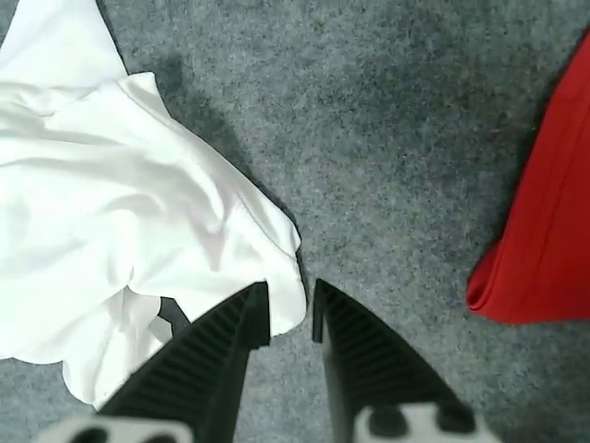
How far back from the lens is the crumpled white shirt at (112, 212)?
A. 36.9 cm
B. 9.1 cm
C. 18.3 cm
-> C
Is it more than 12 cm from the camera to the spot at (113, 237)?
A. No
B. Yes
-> B
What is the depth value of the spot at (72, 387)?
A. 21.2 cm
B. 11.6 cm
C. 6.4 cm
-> A
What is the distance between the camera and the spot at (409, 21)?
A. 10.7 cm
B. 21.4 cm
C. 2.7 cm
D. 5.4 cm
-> B
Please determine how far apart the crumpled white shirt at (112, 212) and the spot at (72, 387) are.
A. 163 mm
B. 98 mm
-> B
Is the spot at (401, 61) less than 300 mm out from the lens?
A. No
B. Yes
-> B
